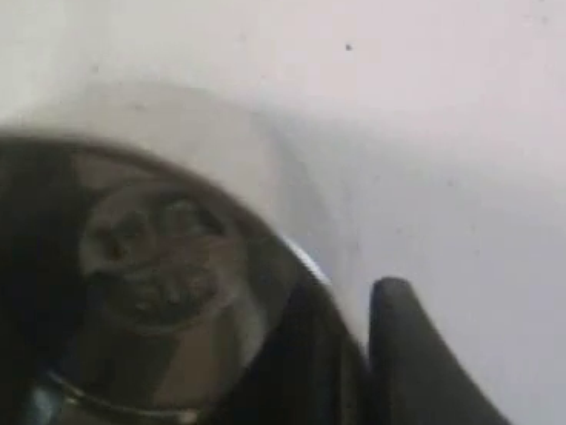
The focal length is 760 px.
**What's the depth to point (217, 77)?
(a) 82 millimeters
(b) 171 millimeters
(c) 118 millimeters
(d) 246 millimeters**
(b)

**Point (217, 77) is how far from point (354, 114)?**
32 millimeters

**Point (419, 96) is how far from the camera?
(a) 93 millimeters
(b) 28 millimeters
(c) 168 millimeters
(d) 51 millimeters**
(c)

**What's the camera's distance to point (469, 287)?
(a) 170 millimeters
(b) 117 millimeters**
(a)

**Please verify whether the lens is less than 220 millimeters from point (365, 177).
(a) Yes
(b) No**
(a)

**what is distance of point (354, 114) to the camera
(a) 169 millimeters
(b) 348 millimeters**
(a)

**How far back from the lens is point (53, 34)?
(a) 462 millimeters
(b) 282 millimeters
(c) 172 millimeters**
(c)

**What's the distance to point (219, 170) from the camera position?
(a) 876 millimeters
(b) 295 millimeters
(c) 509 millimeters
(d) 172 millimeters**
(d)

